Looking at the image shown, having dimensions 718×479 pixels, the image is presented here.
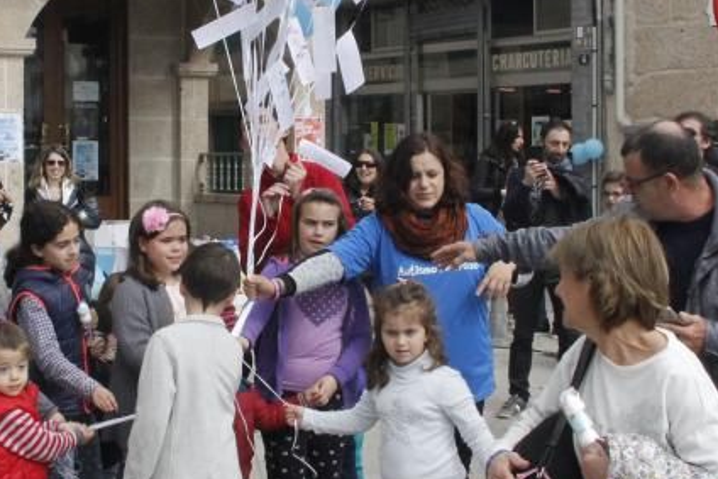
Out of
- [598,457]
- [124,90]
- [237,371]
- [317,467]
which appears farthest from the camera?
[124,90]

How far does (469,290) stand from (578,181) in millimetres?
4668

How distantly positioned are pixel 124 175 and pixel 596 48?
5439 millimetres

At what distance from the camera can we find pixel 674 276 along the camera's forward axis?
393cm

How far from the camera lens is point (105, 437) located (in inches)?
208

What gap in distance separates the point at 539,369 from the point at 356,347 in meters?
5.63

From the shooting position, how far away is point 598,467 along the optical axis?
288cm

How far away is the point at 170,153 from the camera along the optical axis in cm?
1502

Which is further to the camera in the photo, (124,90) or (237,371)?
(124,90)

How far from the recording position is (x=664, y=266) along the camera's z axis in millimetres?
3092

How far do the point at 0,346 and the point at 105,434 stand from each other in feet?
3.08

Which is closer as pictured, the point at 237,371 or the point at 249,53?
the point at 237,371

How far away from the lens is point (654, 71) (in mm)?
14639

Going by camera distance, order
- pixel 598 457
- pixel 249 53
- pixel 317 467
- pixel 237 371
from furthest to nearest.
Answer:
pixel 249 53, pixel 317 467, pixel 237 371, pixel 598 457

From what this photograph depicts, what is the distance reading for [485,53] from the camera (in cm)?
1688

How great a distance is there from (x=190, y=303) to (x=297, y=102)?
3.09 m

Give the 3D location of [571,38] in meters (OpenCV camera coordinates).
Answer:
(2.41, -2.31, 15.56)

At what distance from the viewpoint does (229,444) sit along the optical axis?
13.8 feet

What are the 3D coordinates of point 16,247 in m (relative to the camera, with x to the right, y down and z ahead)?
(-1.36, 0.04, 5.19)

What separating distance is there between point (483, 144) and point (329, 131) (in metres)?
3.17

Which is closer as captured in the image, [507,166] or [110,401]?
[110,401]

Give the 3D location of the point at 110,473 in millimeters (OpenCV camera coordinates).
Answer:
(-1014, 957, 5410)

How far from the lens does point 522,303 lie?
8.62m
